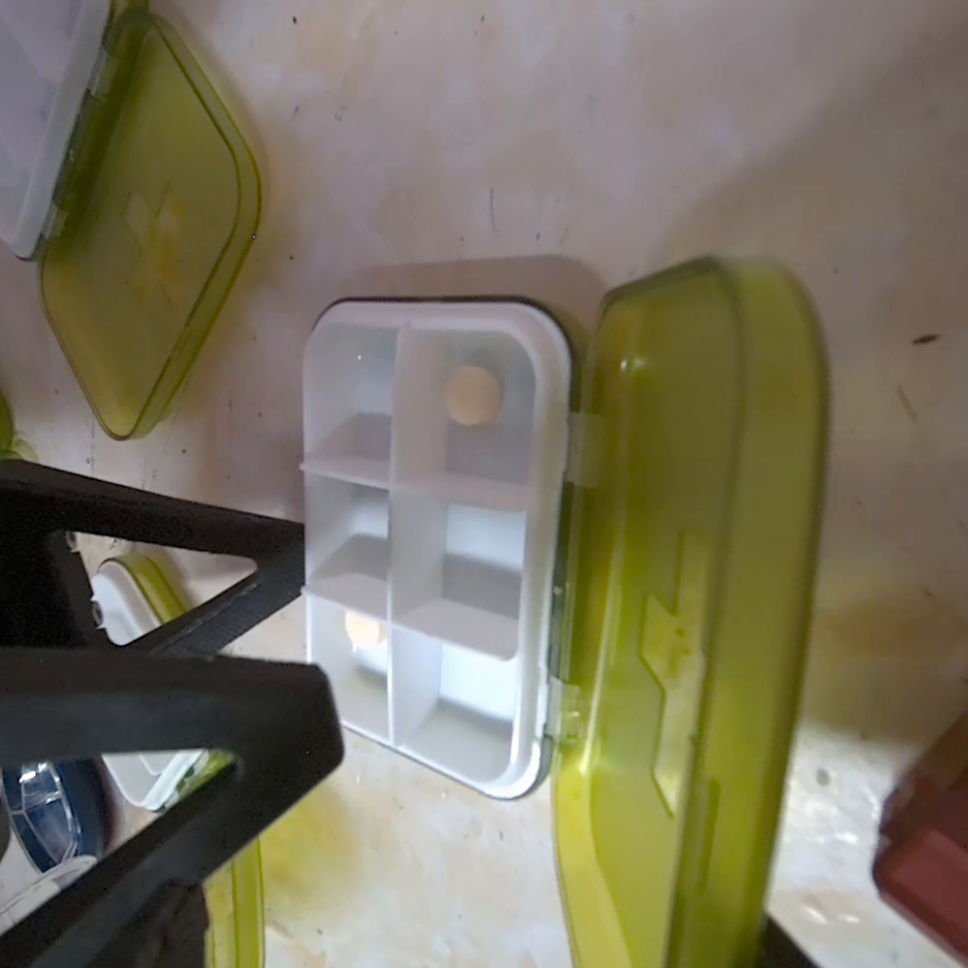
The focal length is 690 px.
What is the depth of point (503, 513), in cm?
13.8
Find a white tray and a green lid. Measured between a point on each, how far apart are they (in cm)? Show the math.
White tray: pixel (432, 496), depth ≈ 14.3 cm
Green lid: pixel (157, 200), depth ≈ 20.1 cm
Difference in the image plane ≈ 11.6 cm
Depth difference = 20.1 - 14.3 = 5.8 cm
Distance = √(difference in the image plane² + depth difference²) = √(11.6² + 5.8²) = 13.0 cm
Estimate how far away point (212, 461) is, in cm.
21.1
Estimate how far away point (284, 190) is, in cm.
17.4
